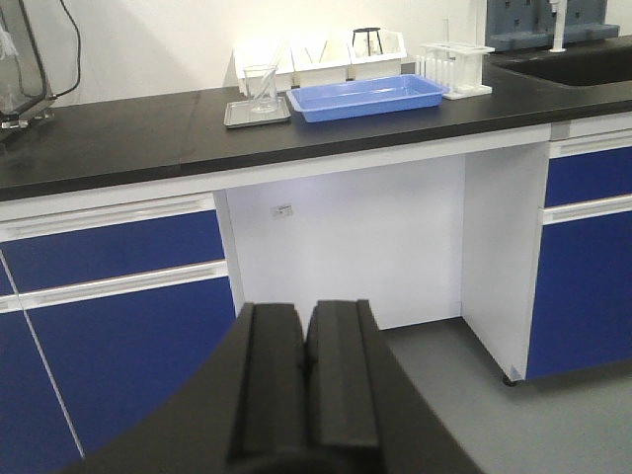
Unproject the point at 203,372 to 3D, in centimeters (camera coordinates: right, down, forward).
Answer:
(-1.8, 2.9, 8.9)

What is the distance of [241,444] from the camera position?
71 millimetres

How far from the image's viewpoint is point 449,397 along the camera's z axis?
4.216ft

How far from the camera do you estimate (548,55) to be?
1430mm

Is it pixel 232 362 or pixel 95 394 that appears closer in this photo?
pixel 232 362

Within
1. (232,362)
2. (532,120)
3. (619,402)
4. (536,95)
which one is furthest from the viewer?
(619,402)

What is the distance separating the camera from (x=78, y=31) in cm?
140.8

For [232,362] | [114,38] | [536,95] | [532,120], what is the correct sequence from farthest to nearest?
[114,38] → [536,95] → [532,120] → [232,362]

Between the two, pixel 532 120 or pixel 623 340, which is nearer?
pixel 532 120

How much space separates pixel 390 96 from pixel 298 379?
1.152 metres

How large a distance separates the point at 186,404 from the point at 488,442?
1.268 m

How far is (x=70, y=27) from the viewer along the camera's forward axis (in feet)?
4.591

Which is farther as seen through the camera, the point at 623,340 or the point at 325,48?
the point at 325,48

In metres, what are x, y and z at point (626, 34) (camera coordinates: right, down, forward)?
(1.091, -0.614, 1.647)

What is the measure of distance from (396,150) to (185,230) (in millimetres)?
424

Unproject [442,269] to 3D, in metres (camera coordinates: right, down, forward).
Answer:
(0.420, 0.163, 1.473)

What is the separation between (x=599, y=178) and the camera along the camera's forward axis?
1.000 metres

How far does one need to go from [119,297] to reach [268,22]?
946 millimetres

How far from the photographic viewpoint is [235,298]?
103.2cm

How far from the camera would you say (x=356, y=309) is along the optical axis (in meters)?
0.115

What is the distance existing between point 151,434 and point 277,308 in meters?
0.052

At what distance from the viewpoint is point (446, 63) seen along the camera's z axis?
109.8 cm

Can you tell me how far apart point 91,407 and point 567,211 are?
1084mm
